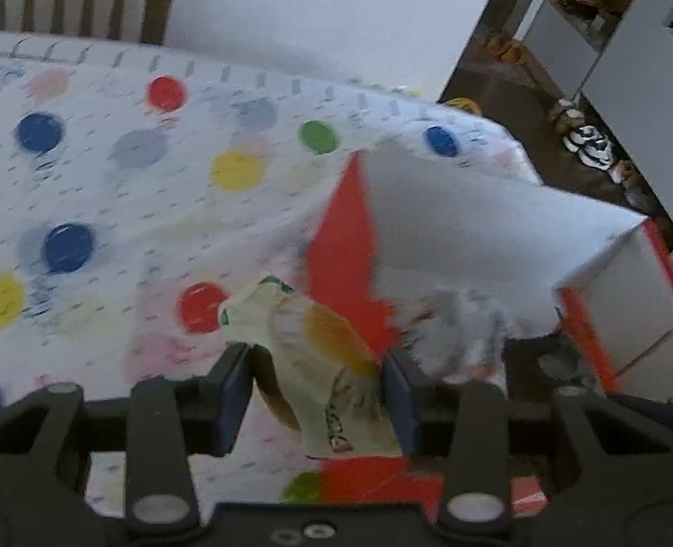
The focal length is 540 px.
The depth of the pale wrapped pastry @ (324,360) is 0.14 m.
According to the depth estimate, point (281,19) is 1.14 m from the camera.
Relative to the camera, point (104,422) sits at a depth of 0.09 m.
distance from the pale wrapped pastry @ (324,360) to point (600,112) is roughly 2.59 m
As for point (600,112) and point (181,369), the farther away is point (600,112).
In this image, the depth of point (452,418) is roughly 0.10 m.
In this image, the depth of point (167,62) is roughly 0.51 m.
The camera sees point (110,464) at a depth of 0.27 m.
